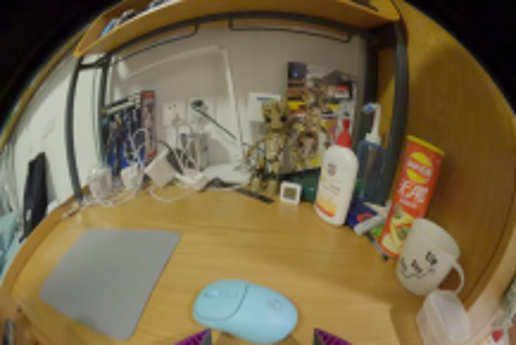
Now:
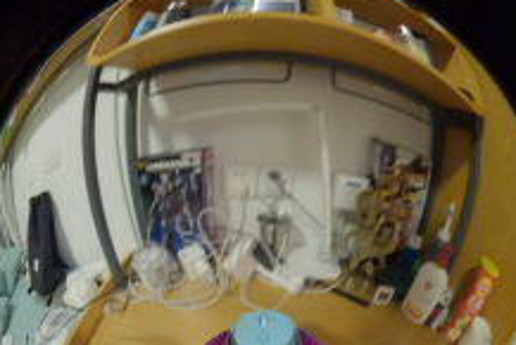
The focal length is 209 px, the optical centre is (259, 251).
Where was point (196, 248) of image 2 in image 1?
[134, 165]
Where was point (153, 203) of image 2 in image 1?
[109, 136]
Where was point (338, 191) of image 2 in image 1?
[250, 107]
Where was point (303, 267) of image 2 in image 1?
[214, 173]
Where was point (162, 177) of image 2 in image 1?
[116, 116]
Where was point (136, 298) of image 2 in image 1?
[85, 205]
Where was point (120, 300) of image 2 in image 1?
[73, 208]
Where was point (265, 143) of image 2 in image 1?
[191, 81]
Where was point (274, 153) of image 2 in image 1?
[199, 87]
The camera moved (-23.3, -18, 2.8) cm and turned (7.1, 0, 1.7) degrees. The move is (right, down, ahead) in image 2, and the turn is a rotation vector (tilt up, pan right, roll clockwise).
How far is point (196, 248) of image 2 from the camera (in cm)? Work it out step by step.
In image 1: (134, 165)
Lens distortion: too large to triangulate
Depth by eye ≈ 52.1 cm
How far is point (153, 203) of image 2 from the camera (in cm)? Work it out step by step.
In image 1: (109, 136)
Lens distortion: too large to triangulate
Depth by eye ≈ 48.0 cm
